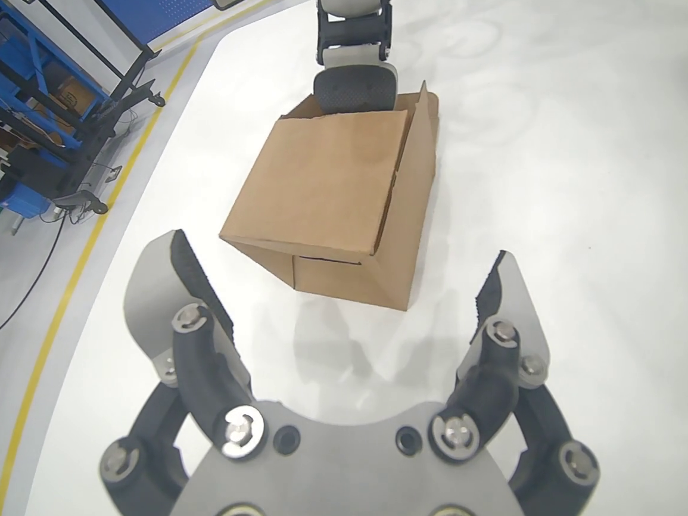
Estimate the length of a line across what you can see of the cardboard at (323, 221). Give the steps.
Physical size ≈ 11.3 cm
Edges: (309, 292), (345, 114)
Size in pixels = √((345 - 309)² + (292 - 114)²) = 182 px
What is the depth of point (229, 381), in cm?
7.1
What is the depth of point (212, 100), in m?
0.392
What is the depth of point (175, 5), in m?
2.493
